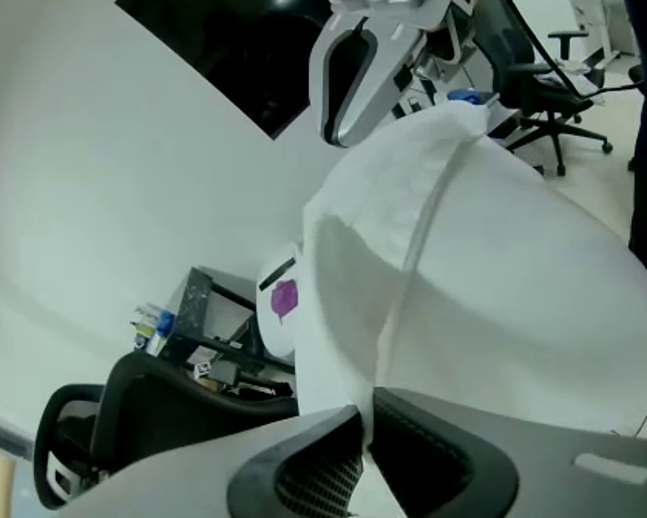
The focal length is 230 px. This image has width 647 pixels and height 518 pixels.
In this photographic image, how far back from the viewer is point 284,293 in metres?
1.130

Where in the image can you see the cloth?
(484, 295)

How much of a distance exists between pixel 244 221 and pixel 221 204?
0.155 meters

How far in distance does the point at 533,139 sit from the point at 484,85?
0.460 metres

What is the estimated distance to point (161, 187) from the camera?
1.091 metres

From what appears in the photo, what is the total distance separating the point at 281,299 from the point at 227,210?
0.572 meters

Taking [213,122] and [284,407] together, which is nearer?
[284,407]

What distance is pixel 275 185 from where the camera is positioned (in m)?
1.235

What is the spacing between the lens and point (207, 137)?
3.380ft

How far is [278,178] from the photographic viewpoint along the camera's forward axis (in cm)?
121.6

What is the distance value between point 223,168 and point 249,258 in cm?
54.4

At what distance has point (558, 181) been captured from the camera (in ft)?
2.850

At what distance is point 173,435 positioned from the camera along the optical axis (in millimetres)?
383

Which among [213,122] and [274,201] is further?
[274,201]

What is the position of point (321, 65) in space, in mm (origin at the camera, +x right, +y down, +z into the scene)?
(-7, -158, 164)

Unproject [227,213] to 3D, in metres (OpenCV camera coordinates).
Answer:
(-0.523, -0.250, 1.257)

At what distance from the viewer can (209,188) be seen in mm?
1165
